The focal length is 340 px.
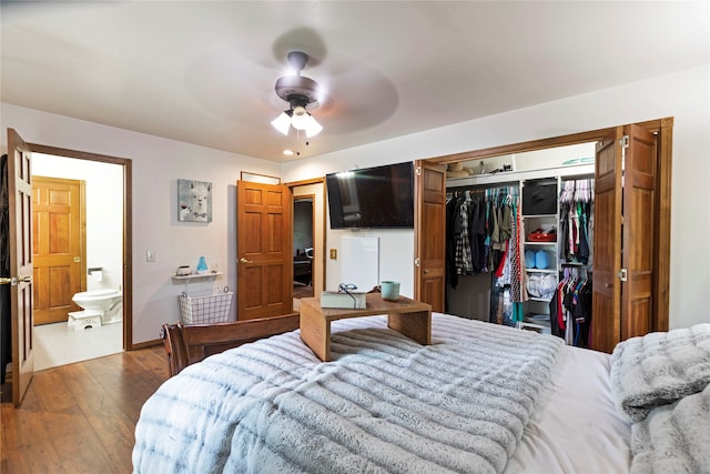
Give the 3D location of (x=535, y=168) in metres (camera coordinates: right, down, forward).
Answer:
(2.04, -0.78, 3.83)

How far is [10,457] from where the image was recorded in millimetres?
1792

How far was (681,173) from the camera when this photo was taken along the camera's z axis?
2.17 m

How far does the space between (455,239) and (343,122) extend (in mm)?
1856

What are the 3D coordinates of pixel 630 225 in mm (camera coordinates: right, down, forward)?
(1695, -68, 2078)

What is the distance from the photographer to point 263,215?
14.7 feet

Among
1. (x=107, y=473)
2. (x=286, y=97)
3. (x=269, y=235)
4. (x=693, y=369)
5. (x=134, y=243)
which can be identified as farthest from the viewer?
(x=269, y=235)

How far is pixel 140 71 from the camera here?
7.00 feet

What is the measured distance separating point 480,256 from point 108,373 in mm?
3733

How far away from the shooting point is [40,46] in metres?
1.86

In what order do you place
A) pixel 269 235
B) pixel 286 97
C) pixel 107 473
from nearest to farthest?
pixel 107 473, pixel 286 97, pixel 269 235

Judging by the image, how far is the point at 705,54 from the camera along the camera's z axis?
1.94 m

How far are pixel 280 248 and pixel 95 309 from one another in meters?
2.48

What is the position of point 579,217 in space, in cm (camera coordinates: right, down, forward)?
(217, -19, 326)

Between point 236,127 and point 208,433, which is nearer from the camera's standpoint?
point 208,433

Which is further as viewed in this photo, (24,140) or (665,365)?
(24,140)

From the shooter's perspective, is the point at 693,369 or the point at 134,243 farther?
the point at 134,243

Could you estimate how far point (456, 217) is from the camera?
3.90 metres

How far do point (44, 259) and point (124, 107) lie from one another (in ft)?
9.64

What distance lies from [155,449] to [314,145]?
3326 millimetres

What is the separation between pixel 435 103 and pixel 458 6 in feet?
3.74

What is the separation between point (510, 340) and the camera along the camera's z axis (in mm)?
1505

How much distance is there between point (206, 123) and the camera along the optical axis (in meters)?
3.14
